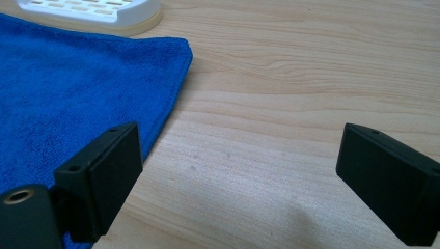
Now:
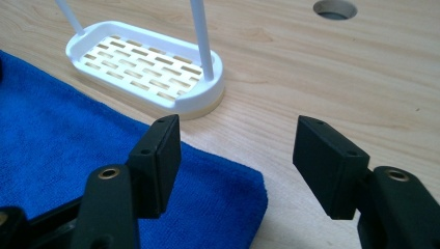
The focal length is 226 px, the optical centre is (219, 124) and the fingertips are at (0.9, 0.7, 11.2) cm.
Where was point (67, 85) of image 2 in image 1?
[18, 19]
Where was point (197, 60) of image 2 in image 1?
out of view
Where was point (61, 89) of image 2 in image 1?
[12, 23]
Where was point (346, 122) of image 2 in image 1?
[258, 22]
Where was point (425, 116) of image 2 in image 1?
[314, 12]
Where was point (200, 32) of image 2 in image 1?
out of view
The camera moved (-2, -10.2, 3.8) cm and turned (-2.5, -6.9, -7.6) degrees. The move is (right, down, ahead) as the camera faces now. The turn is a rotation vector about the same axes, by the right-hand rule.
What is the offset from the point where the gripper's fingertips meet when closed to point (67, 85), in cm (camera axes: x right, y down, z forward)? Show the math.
In image 1: (18, 19)
Lens distortion: small
With the camera's turn undone = (18, 19) rotated by (2.5, 6.9, 7.6) degrees = (73, -6)
Parallax in y = -6 - 85 = -91 px
Pixels from centre = -6 - 124 = -130 px
Depth = (focal length * move down - pixels from centre * move ahead) / parallax = (226 * (-10.2) - (-130) * 3.8) / (-91) = (-2305.2 - (-494)) / (-91) = -1811.2 / (-91) = 19.9 cm
Right of the camera = (x - centre x) * depth / focal length = (67 - 219) * 19.9 / 226 = -13.4 cm
Down from the camera = (y - centre y) * depth / focal length = (85 - 124) * 19.9 / 226 = -3.4 cm
Offset = (right, down, depth) - fingertips = (-13.4, -3.4, 19.9) - (0.9, 0.7, 11.2) = (-14.3, -4.1, 8.7) cm
Would closing now pinch that exact spot? no
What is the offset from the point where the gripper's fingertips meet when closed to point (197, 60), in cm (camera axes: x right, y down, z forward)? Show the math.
In image 1: out of view, so can't triangulate
Estimated depth ~ 20.8 cm
Right of the camera = (x - centre x) * depth / focal length = (197 - 219) * 20.8 / 226 = -2.0 cm
Down from the camera = (y - centre y) * depth / focal length = (60 - 124) * 20.8 / 226 = -5.9 cm
Offset = (right, down, depth) - fingertips = (-2.0, -5.9, 20.8) - (0.9, 0.7, 11.2) = (-2.9, -6.6, 9.6) cm
Would closing now pinch that exact spot? no
